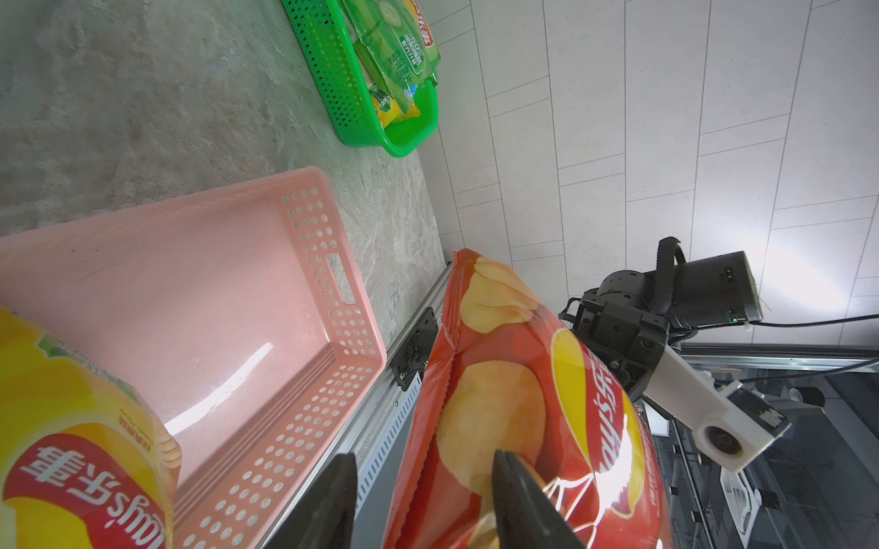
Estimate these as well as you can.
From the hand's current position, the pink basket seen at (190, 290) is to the left.
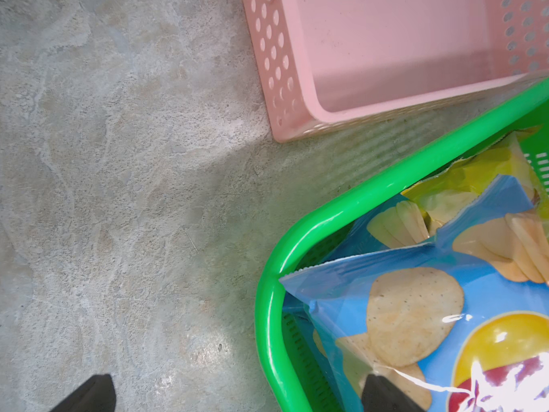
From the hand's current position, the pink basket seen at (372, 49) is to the right.
